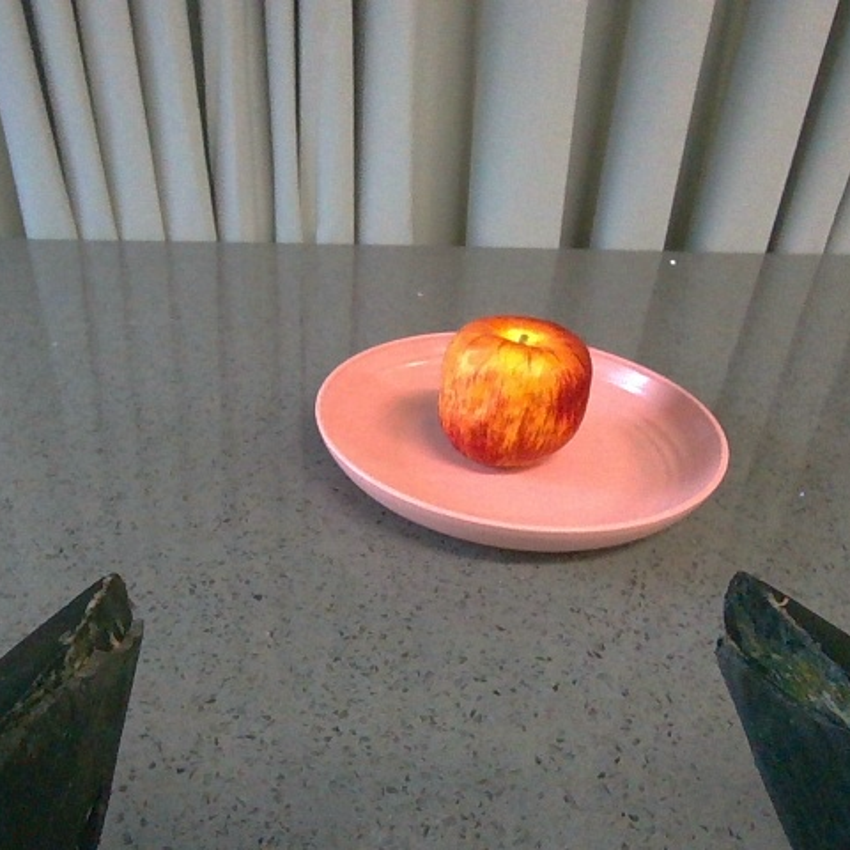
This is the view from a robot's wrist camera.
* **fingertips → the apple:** 21 cm
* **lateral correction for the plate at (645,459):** right
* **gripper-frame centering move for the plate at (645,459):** right: 14 cm, then down: 12 cm
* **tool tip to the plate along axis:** 22 cm
